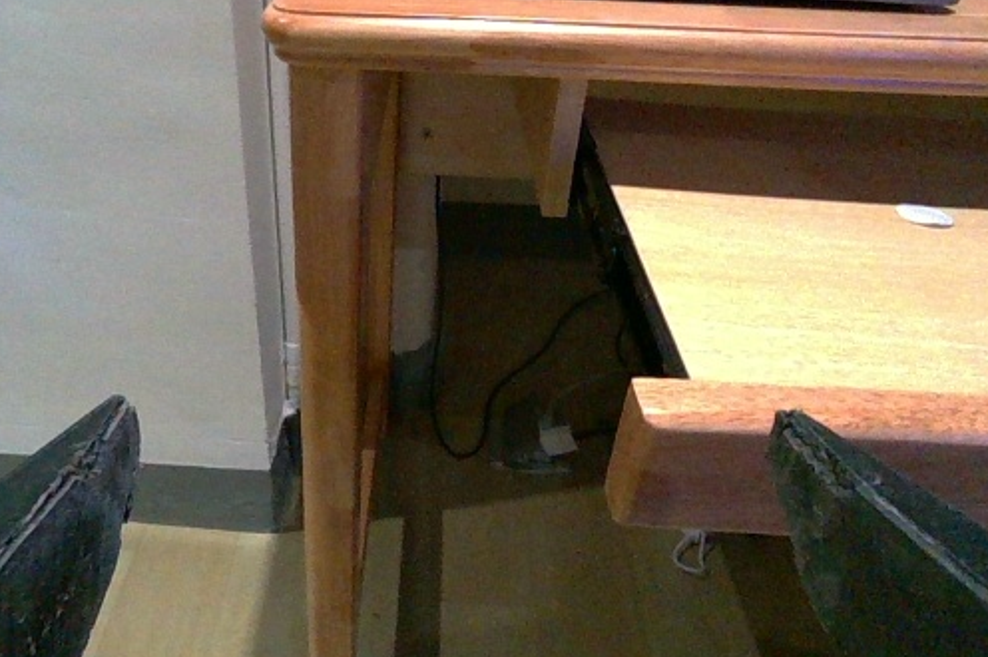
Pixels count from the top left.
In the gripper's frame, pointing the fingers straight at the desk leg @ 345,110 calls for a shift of 3 centimeters to the left and 6 centimeters down.
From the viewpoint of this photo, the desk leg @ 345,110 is 39 centimeters away.
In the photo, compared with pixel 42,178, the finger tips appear lower.
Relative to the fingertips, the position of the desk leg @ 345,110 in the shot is higher.
